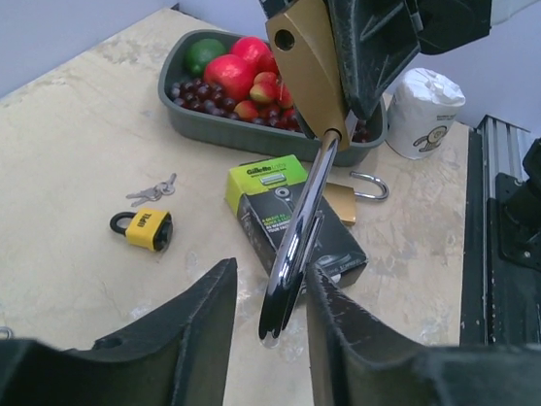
Q: From the camera, how far is the small yellow lock at pixel (x=146, y=228)? Reply in plain English.
A: It's roughly 42.9 centimeters from the lens.
Q: Compute the depth of the surface at (x=162, y=22) in camera coordinates. Reply in plain English.
A: Maybe 79.8 centimeters.
Q: depth from camera for the surface at (x=5, y=30)
Reply in plain English.
A: Its depth is about 54.0 centimeters.
Q: Report the depth value at the surface at (x=351, y=105). Reply in plain English.
A: I'd say 14.8 centimeters.
Q: Distance of the surface at (x=427, y=56) from the lens? Reply in plain English.
A: That's 75.6 centimeters.
